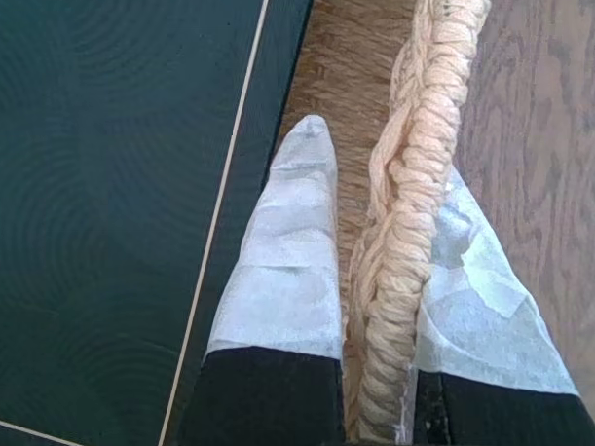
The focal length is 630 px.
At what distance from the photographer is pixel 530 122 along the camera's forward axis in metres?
0.482

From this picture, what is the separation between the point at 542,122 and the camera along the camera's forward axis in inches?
18.92

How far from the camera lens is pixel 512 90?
1.552 feet

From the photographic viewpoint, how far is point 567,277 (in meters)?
0.532

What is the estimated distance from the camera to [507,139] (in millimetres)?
489

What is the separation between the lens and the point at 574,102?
47.1cm

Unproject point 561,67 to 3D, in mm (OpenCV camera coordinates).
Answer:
(197, -117, 461)

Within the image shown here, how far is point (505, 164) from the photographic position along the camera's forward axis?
0.496 m

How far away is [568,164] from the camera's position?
1.615 ft

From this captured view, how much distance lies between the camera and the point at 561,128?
48.1 cm
